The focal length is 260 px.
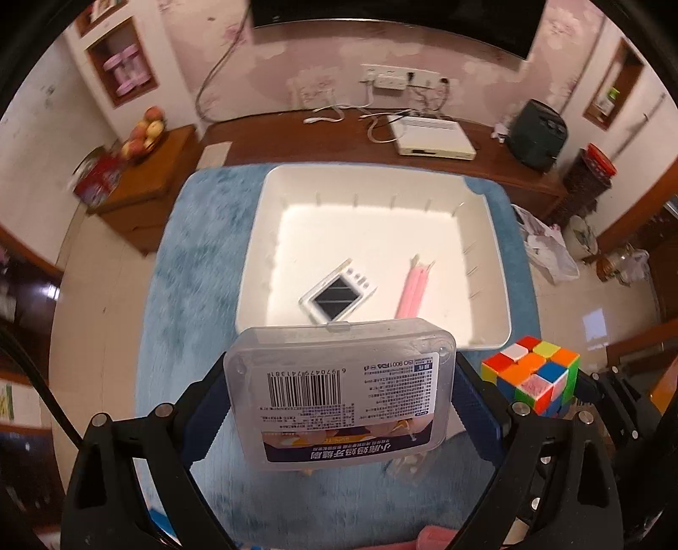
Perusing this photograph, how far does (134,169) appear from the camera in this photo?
0.728 meters

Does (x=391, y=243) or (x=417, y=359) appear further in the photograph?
(x=391, y=243)

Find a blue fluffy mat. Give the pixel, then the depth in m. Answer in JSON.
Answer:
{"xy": [190, 275], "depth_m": 0.361}

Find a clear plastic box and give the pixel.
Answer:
[339, 389]

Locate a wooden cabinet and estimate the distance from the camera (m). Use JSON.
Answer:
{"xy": [296, 130], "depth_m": 0.912}

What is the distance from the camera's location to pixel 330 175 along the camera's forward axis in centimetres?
34.9

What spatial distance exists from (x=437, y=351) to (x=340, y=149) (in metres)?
0.910

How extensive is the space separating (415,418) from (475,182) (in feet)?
1.592

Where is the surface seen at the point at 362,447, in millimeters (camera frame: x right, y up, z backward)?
(9, -67, -85)

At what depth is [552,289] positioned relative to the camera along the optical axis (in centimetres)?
104.0

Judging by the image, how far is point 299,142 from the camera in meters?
0.882

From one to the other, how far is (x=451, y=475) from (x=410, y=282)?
283mm

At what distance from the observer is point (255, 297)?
0.300 meters

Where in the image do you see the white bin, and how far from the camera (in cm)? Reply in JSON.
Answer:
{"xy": [373, 177], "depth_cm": 35.0}

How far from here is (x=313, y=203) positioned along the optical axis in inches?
15.80

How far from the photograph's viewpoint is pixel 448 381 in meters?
0.089

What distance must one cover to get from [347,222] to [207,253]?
227 mm

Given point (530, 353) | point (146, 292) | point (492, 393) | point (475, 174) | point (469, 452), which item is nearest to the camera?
point (492, 393)

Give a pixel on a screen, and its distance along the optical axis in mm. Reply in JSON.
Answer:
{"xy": [339, 291], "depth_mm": 328}

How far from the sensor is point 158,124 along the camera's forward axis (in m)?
0.700

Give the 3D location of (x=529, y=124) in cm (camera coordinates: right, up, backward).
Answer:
(80.6, 64.9, -74.9)

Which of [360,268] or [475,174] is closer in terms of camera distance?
[360,268]
